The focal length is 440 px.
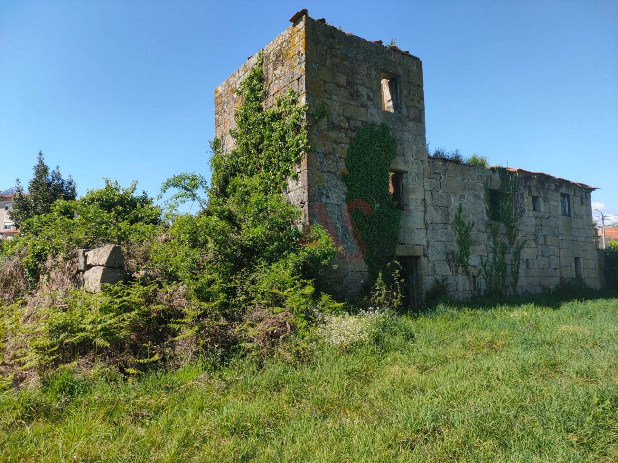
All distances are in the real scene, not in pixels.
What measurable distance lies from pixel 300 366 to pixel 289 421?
4.19ft

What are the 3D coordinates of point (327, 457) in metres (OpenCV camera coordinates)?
(0.15, 1.87, 3.60)

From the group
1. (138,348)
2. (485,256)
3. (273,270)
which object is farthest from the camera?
(485,256)

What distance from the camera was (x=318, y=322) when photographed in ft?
22.2

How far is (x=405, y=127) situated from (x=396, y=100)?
0.75 metres

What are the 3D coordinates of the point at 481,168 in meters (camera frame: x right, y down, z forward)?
(4.92, -1.81, 12.50)

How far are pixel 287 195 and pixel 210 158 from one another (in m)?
2.59

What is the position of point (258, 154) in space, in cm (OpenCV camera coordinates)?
(-114, -174, 986)

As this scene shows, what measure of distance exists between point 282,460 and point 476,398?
228 centimetres

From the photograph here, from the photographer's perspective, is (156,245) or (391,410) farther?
(156,245)

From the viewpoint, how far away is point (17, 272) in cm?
794

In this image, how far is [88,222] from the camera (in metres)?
8.31

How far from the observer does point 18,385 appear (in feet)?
16.0

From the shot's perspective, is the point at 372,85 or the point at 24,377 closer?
the point at 24,377

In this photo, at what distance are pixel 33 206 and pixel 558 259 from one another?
19.8 m

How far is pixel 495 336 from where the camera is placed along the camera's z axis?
7.27 meters

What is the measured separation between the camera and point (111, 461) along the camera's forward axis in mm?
3490

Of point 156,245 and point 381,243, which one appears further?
point 381,243

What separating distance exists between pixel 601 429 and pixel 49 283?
7829mm

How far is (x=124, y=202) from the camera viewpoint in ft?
43.3

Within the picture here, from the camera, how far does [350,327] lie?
6.51 m

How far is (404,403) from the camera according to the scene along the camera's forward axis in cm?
457

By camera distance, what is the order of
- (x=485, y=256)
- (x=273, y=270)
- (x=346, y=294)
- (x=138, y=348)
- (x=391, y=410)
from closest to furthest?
(x=391, y=410) < (x=138, y=348) < (x=273, y=270) < (x=346, y=294) < (x=485, y=256)
